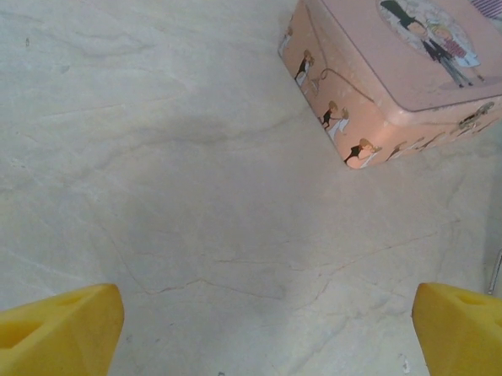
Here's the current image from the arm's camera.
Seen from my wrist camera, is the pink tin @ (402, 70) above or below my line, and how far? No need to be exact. 3 centimetres up.
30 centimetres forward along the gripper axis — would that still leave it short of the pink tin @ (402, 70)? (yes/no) No.
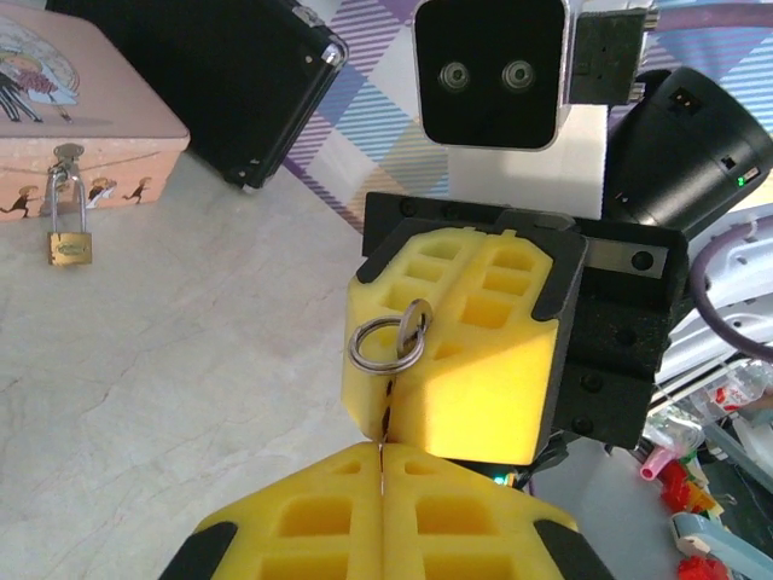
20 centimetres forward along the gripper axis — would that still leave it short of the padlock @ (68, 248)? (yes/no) Yes.
